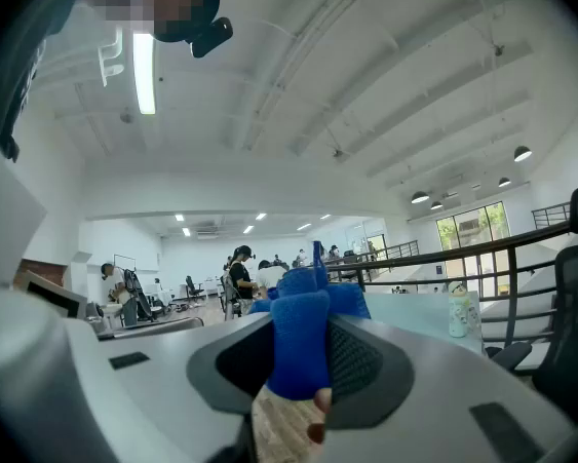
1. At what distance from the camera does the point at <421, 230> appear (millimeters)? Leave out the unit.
5494
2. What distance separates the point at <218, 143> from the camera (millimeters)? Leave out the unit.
2652
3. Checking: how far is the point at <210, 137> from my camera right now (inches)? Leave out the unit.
96.6
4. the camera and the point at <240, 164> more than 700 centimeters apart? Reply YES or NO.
NO.
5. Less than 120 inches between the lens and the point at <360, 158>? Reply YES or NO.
NO.
